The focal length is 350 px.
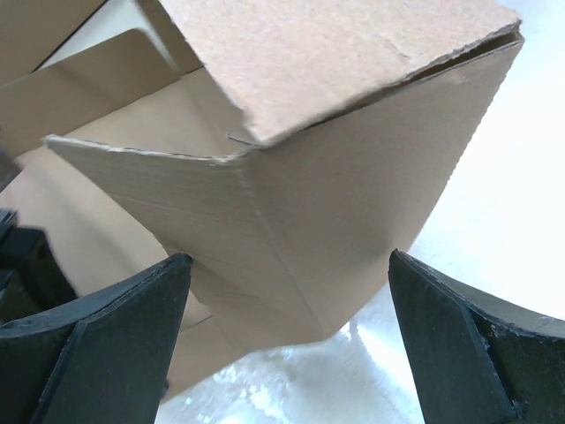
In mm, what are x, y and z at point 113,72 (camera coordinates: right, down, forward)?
(-153, -125, 298)

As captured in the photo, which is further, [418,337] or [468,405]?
[418,337]

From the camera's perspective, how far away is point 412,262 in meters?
0.127

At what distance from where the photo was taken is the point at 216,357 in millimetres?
234

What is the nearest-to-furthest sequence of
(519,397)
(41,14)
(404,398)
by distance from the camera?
1. (519,397)
2. (404,398)
3. (41,14)

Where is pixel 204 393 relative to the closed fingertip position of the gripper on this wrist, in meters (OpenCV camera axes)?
(-0.055, 0.098, 0.078)

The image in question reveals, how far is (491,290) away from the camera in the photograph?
237 mm

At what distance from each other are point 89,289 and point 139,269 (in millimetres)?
40

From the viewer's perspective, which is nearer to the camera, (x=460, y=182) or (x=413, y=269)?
(x=413, y=269)

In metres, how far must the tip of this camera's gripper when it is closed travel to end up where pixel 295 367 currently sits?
0.114

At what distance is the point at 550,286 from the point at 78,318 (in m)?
0.277

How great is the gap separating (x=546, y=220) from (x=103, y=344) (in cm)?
29.0

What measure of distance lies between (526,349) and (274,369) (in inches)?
7.54

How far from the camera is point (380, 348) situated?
0.752ft

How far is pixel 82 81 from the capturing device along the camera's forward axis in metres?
0.292

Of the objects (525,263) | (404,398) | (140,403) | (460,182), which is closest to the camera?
(140,403)

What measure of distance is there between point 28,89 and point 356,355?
0.325 metres

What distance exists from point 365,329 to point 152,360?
0.159 m

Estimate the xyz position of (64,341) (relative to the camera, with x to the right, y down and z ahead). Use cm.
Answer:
(-4.5, 2.5, 6.8)

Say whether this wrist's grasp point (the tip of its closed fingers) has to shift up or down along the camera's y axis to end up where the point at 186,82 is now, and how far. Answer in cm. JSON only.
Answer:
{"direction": "up", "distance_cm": 14.6}

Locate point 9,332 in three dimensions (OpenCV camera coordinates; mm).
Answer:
(-52, 21, 63)

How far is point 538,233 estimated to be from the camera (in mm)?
249

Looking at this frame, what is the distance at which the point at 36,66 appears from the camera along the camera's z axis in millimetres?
350

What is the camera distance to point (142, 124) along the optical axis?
31.5 centimetres

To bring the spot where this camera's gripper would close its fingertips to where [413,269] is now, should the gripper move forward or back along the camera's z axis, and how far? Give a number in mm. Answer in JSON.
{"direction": "back", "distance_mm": 29}

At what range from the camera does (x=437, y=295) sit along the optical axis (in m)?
0.100

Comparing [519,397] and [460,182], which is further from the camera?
[460,182]
